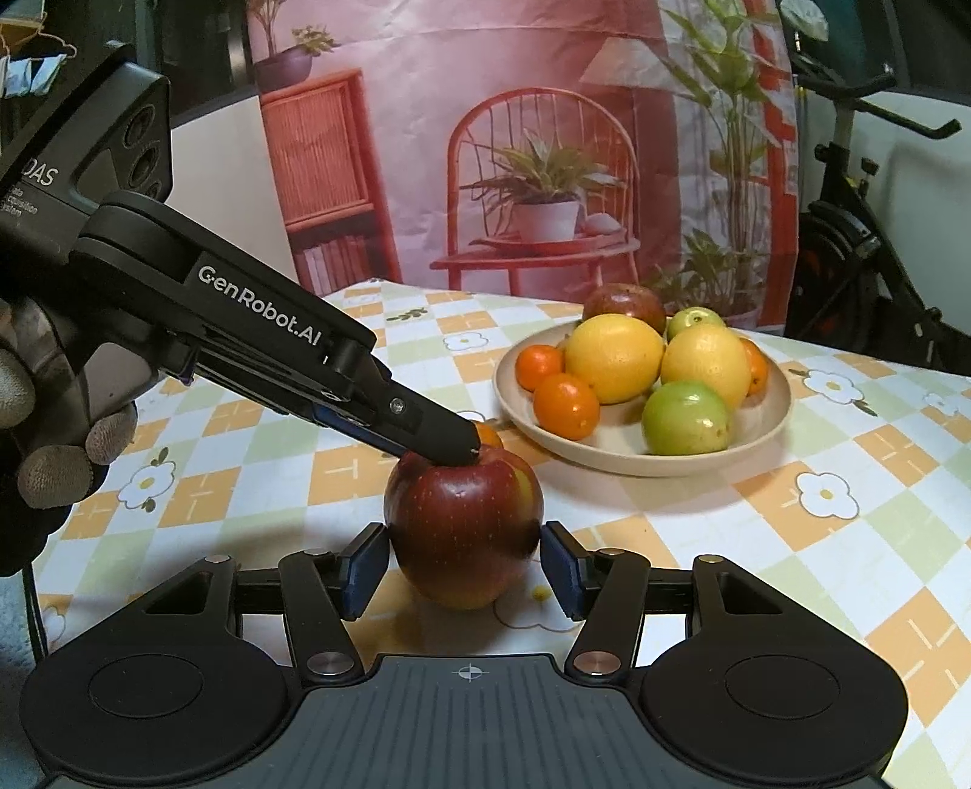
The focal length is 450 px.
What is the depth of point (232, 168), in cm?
97.5
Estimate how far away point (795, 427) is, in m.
0.237
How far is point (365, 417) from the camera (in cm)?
13.3
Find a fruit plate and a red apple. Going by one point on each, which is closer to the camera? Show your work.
Fruit plate: pixel (763, 417), depth ~ 23.9 cm
Red apple: pixel (463, 527), depth ~ 12.3 cm
Depths: 12.3 < 23.9
Answer: red apple
